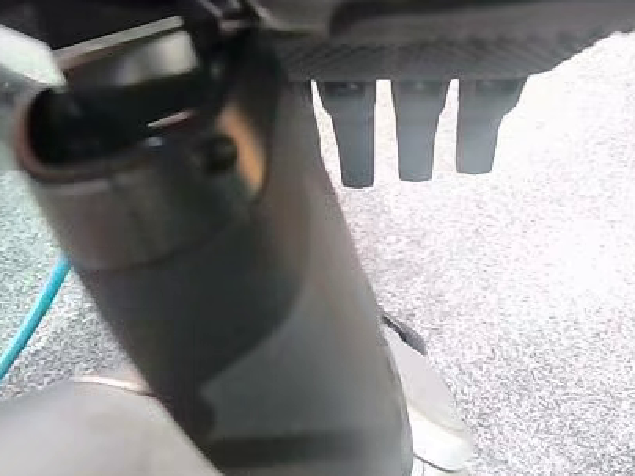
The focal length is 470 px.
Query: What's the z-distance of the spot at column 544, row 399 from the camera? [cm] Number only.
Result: 54.5
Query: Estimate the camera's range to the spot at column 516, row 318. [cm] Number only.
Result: 55.5
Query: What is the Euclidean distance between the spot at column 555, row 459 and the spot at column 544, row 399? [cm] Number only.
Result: 6.8
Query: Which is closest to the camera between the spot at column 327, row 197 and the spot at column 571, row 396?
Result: spot at column 327, row 197
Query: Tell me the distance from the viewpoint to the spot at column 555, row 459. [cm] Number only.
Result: 53.9
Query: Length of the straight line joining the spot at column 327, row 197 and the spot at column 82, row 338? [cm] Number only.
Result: 61.1
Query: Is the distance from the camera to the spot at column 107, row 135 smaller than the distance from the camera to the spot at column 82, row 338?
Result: yes
